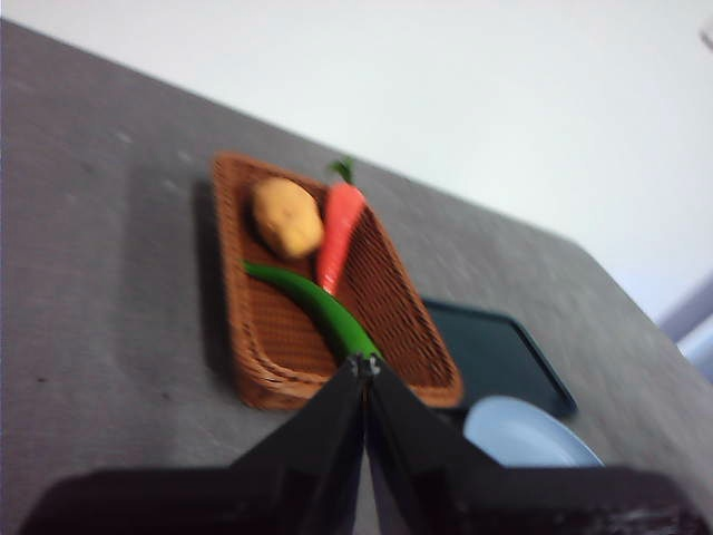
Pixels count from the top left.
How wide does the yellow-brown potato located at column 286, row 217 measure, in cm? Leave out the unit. 6.3
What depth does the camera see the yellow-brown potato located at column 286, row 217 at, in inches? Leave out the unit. 18.6
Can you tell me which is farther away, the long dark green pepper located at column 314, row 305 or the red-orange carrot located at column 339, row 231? red-orange carrot
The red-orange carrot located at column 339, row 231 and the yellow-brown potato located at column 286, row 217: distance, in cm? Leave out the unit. 6.5
